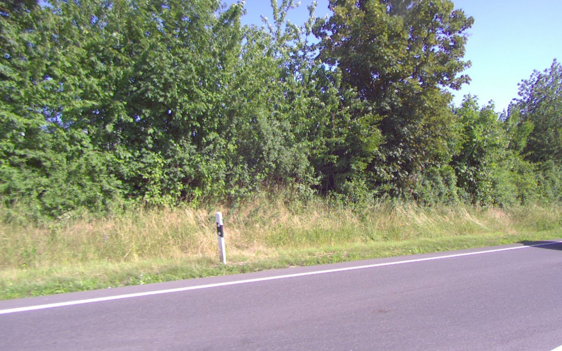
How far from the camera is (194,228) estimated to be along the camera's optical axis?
8.94 meters

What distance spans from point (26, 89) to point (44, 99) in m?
1.22

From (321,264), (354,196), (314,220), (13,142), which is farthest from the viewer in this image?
(354,196)

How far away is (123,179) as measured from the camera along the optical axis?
9921 millimetres

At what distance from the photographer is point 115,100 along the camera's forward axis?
396 inches

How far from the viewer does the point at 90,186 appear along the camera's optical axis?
9.00 metres

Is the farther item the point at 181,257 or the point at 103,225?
the point at 103,225

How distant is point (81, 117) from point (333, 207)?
868 centimetres

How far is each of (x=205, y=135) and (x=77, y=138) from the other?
11.8 ft

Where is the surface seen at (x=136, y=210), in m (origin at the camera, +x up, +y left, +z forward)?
(-0.91, 3.90, 9.44)

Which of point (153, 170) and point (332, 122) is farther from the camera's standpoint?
point (332, 122)

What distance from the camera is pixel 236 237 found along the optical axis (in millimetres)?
9530

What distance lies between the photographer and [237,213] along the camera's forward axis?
10.4m

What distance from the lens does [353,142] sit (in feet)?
46.5

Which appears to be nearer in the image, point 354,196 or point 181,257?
point 181,257

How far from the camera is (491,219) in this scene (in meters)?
17.7

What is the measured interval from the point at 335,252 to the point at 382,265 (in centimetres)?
142

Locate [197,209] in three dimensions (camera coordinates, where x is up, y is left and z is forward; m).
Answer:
(-0.97, 2.52, 10.58)

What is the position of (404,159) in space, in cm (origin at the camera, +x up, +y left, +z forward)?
(69, -552, 1651)

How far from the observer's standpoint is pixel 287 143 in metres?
13.2

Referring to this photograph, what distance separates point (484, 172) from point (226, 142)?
14.9 metres

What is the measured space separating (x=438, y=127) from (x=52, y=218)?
44.9 feet

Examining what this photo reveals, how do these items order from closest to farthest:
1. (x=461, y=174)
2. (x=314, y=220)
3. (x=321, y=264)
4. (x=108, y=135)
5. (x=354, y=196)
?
(x=321, y=264)
(x=108, y=135)
(x=314, y=220)
(x=354, y=196)
(x=461, y=174)
